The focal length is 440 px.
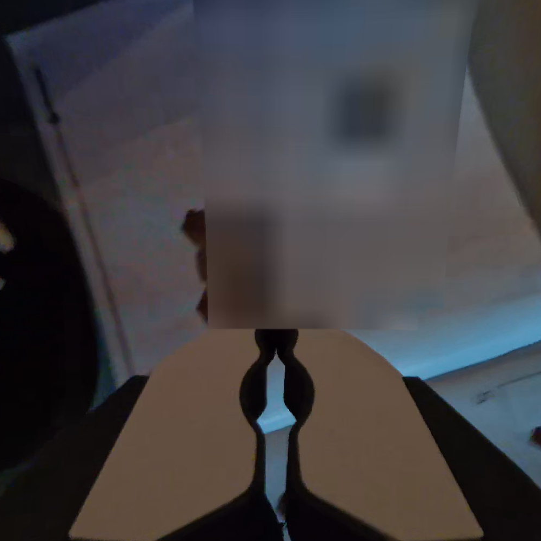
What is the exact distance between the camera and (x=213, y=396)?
8.6cm

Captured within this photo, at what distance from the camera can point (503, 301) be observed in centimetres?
16.5

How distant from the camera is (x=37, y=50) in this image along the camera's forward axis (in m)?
0.207

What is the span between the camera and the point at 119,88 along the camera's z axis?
0.202 metres

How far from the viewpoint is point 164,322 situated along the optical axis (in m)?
0.184

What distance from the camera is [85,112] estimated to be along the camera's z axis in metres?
0.202

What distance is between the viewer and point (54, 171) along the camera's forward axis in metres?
0.199

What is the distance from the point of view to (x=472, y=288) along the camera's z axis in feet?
0.553
